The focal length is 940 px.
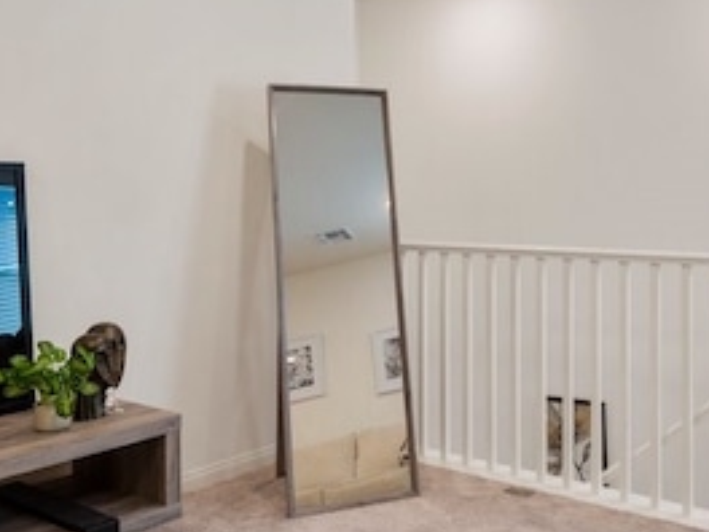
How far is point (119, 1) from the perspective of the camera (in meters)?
3.45

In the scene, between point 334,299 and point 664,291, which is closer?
point 334,299

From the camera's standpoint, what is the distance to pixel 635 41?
4.37 m

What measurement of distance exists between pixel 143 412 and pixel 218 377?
84 cm

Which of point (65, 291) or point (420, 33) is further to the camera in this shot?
point (420, 33)

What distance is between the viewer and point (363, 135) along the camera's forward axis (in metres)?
3.75

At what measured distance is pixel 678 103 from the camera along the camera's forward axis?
13.8 ft

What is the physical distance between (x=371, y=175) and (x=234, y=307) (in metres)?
0.74

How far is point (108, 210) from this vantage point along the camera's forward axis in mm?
3399

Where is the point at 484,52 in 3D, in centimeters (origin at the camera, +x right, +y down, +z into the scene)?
(69, -111, 496)

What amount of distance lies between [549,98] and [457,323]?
1348 millimetres

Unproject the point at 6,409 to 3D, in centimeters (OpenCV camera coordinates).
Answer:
(-99, 43, 296)

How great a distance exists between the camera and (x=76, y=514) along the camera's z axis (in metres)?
2.73

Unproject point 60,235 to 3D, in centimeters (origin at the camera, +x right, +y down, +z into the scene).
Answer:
(-92, -9, 327)

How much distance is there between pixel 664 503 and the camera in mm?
3125

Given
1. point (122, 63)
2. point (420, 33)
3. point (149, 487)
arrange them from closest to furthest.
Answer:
point (149, 487)
point (122, 63)
point (420, 33)

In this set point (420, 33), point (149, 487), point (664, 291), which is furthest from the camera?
point (420, 33)

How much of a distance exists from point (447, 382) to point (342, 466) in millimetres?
652

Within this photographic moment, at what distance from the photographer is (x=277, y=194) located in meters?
3.51

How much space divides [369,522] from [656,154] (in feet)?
7.42

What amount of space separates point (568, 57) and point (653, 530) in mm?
2554

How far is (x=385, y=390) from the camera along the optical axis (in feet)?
11.9
